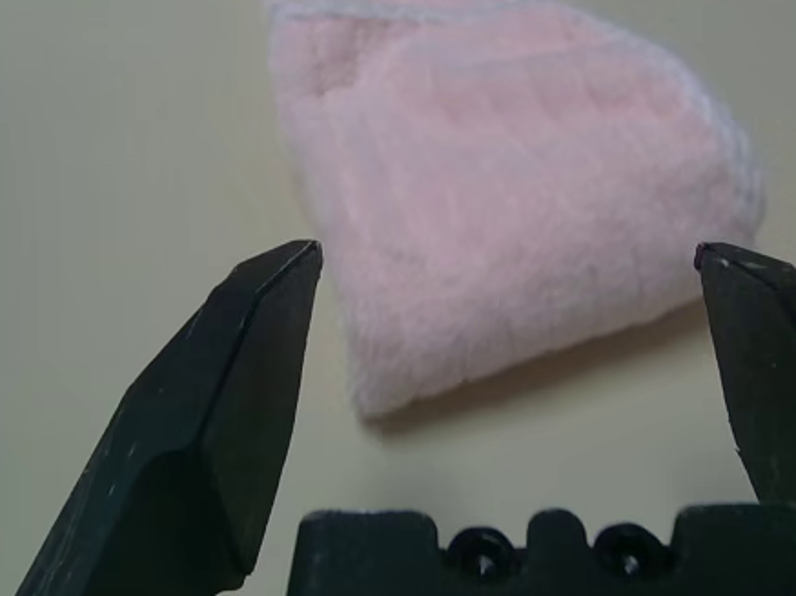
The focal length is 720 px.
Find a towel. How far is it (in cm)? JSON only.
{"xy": [520, 170], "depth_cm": 19.0}
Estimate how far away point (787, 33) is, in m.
0.32
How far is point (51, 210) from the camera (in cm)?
21.5
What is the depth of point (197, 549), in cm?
8.1
